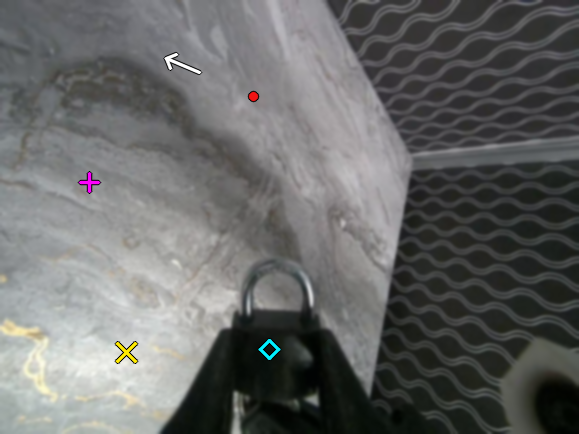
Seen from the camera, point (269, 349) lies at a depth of 3.4 inches.
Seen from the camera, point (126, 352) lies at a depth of 9.2 inches.
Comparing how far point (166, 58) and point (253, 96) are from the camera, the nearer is point (166, 58).
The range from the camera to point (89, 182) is 7.9 inches.
